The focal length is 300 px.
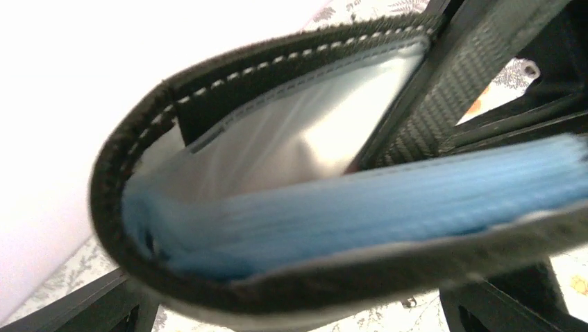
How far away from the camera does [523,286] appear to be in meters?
0.065

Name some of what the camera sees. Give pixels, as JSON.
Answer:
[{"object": "clear sleeve", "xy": [298, 131]}]

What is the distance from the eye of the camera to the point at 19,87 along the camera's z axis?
36.8 cm

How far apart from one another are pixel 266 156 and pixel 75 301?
5.2 centimetres

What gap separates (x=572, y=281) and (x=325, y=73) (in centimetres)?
43.4

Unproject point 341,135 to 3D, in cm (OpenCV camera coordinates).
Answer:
(1.0, -0.7, 6.5)

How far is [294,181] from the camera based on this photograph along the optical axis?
65mm

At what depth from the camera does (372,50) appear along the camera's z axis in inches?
2.42

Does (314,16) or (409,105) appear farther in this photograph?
(314,16)

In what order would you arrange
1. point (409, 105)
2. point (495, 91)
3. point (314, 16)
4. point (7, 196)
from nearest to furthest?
point (409, 105), point (7, 196), point (495, 91), point (314, 16)

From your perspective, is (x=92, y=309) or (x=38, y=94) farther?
(x=38, y=94)

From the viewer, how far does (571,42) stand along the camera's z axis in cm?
7.0

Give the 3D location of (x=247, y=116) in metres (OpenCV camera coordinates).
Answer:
(-0.009, -0.010, 0.061)

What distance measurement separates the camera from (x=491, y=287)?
2.77 inches

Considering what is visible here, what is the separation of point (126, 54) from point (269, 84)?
0.472m

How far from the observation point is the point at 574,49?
0.230ft

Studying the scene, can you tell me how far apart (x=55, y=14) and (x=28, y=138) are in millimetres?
167

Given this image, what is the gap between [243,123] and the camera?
0.061 m
